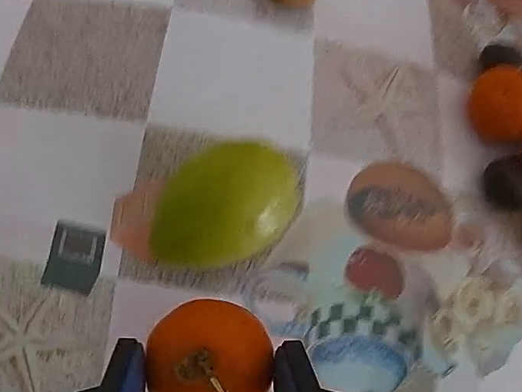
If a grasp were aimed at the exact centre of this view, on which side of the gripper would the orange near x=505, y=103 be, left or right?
Right.
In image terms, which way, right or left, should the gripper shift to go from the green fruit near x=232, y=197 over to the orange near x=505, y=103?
Right.
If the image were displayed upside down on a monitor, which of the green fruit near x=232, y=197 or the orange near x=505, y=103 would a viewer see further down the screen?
The orange.
